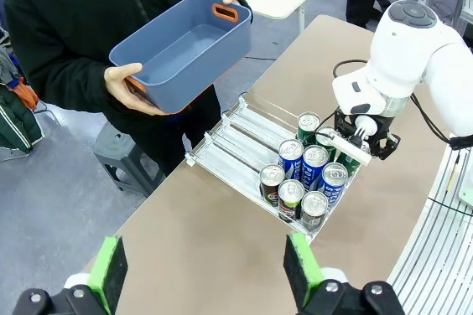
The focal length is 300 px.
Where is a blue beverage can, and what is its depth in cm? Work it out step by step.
Position in the image: (291, 148)
Edges: (279, 159), (302, 159)
Span in the image = 302 - 279 = 23 px
Physical span ≈ 4.6 cm
Distance = focal length * physical span / span in the image = 300 * 4.6 / 23 = 60.0 cm
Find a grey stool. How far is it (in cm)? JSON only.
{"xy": [116, 150], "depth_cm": 148.7}
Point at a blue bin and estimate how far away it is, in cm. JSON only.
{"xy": [196, 39], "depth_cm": 69.0}
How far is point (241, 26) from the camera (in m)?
0.56
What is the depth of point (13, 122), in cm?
184.9
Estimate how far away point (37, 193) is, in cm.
197.9
